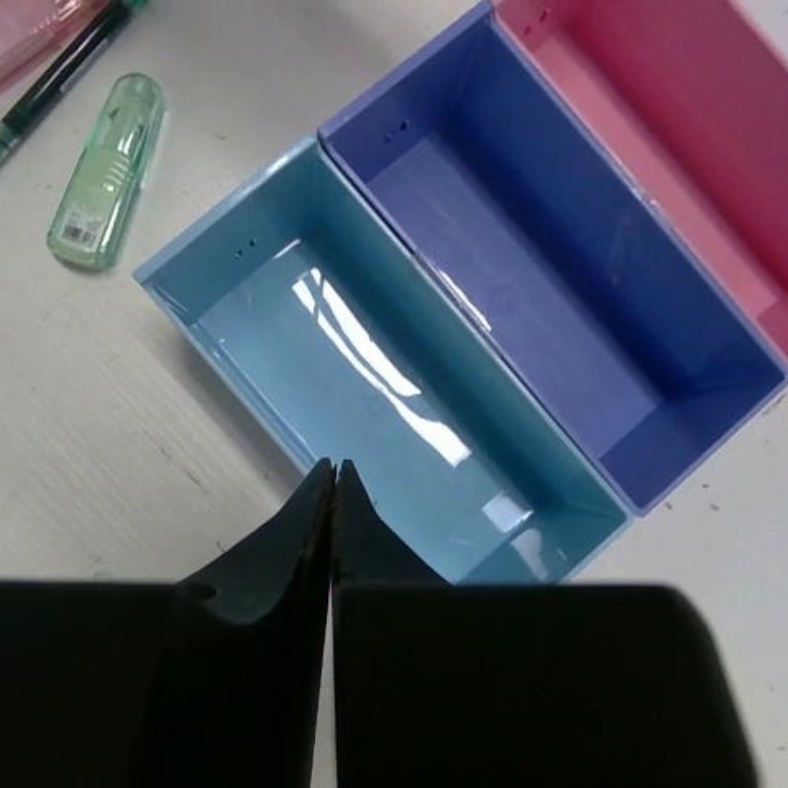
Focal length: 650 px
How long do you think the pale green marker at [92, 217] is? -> The longest measurement of the pale green marker at [92, 217] is around 9 centimetres.
